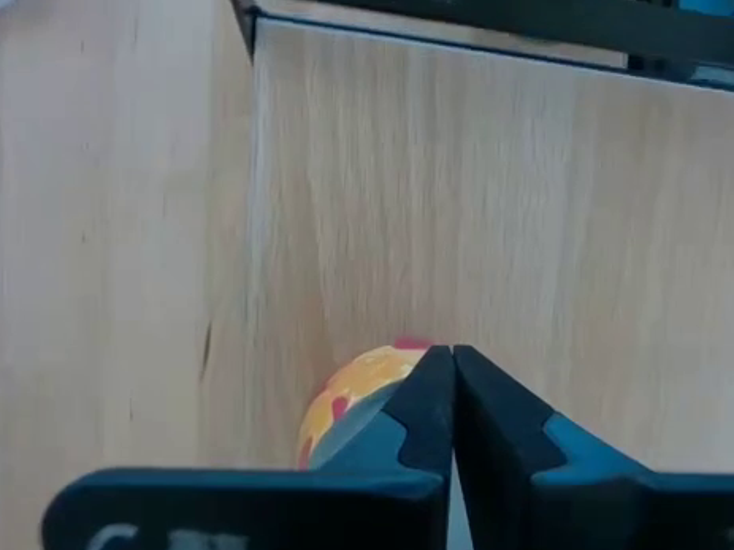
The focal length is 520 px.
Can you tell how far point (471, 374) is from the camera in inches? 3.5 inches
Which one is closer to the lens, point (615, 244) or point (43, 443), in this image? Point (615, 244)
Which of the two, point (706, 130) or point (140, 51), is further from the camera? Point (140, 51)
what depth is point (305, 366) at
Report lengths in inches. 5.5 inches
